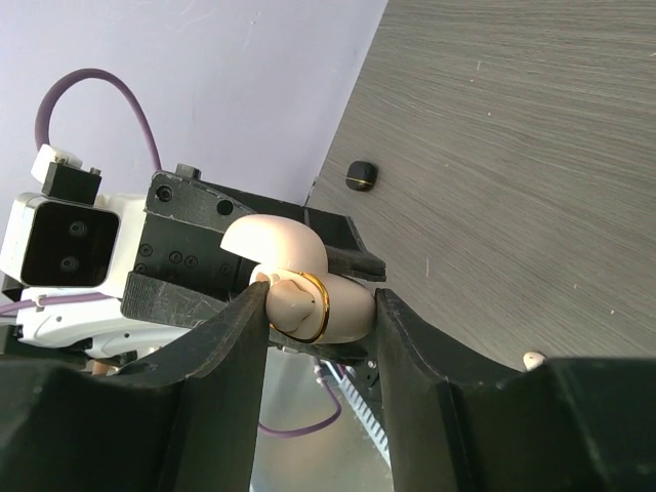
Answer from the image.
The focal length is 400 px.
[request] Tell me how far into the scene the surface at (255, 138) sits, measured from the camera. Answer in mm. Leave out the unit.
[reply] 716
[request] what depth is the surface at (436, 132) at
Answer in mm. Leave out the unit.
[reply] 506
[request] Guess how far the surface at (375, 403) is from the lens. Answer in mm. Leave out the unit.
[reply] 60
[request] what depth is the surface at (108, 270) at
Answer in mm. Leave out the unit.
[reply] 210
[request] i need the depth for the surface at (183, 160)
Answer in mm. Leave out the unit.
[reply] 681
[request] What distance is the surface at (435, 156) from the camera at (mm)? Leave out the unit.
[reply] 503
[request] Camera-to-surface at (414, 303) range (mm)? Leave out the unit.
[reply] 496
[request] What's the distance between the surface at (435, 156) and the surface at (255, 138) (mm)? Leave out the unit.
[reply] 348
